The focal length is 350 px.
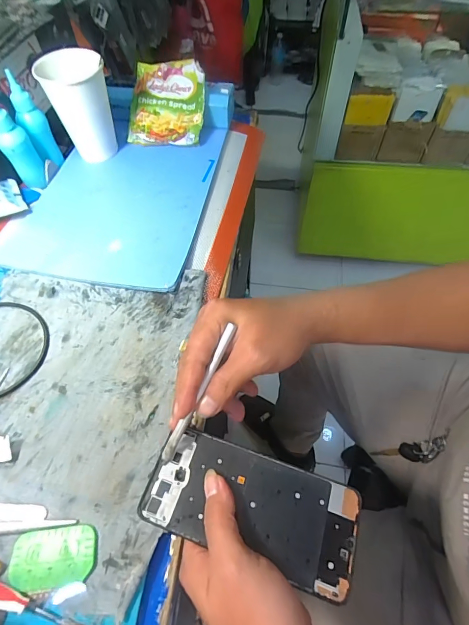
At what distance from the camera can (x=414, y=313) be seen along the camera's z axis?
12.77 inches

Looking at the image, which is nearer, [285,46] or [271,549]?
[271,549]

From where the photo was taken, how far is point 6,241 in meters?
0.405

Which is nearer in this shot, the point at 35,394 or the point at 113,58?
the point at 35,394

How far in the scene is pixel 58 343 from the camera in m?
0.341

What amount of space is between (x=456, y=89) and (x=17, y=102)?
3.392ft

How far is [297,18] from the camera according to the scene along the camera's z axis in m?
2.133

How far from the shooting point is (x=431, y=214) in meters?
1.171

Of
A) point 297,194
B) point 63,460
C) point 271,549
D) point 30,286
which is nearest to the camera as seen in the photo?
point 271,549

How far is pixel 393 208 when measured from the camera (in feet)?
3.832

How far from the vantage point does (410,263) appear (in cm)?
135.3

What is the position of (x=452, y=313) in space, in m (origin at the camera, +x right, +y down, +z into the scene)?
(0.201, 0.001, 0.329)

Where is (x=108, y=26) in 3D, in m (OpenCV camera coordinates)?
(-0.246, -0.558, 0.670)

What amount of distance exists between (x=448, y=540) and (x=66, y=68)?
0.626 meters

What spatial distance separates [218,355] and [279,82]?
8.181ft

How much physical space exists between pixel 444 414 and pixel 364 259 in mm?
968

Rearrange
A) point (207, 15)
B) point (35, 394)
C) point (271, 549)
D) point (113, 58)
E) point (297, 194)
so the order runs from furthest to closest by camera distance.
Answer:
point (297, 194), point (207, 15), point (113, 58), point (35, 394), point (271, 549)

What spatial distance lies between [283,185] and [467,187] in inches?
30.76

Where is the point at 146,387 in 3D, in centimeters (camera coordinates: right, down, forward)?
(-7.9, 6.7, 31.7)

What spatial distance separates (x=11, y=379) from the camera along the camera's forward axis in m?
0.322

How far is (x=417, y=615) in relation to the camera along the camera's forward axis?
383 mm

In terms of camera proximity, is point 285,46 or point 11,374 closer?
point 11,374

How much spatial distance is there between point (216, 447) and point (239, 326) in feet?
0.336
